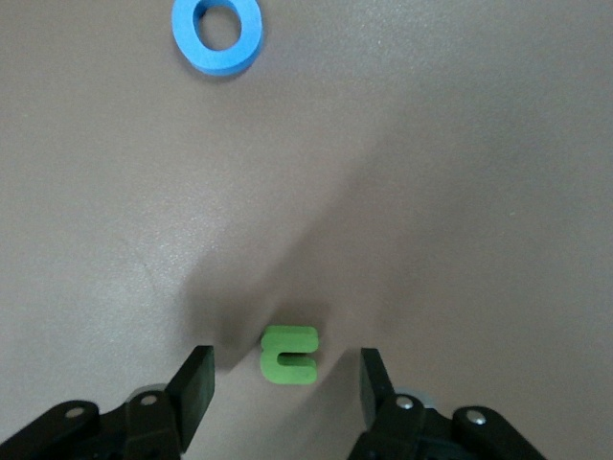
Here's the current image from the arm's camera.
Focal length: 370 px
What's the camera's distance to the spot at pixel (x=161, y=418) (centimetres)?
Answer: Approximately 10.2 centimetres.
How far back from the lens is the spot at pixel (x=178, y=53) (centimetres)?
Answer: It's 14.0 centimetres away.
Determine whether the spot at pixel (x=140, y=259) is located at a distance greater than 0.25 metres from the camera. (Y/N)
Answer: N.
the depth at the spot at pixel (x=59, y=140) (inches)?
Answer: 5.7 inches.
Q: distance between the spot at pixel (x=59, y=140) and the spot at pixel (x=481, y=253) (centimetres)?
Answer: 17.8 centimetres
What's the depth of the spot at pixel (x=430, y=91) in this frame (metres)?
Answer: I'd estimate 0.147 metres.
